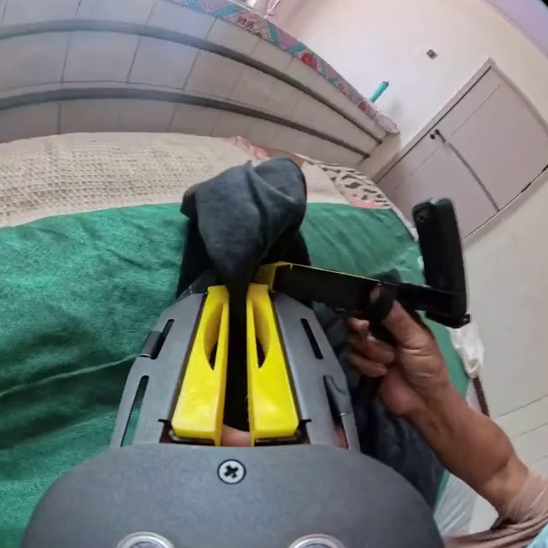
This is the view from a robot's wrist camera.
[request] I want the depth gap: how far behind pixel (215, 475) is pixel (408, 196) (centimeters)? Leave out the unit.
[reply] 242
[request] I want the depth gap: how far behind pixel (400, 127) is pixel (370, 172) (centimeters)? Leave out the unit.
[reply] 41
[request] I want the depth gap: how far behind pixel (278, 417) is pixel (160, 294) (centimeters)? Leave out the unit.
[reply] 17
[request] How long would a straight line from pixel (400, 127) to pixel (278, 417) be (centimeters)? Leave out the unit.
[reply] 311
[request] Straight-line distance, pixel (160, 294) to pixel (353, 147) (centimeters)? Leave out the unit.
[reply] 257
[request] depth from camera for pixel (353, 147)
Give it in centimeters. Leave out the unit.
[reply] 221
[request] Can you estimate how far pixel (215, 475) is from pixel (370, 172) (centimeters)? Leave out the unit.
[reply] 312
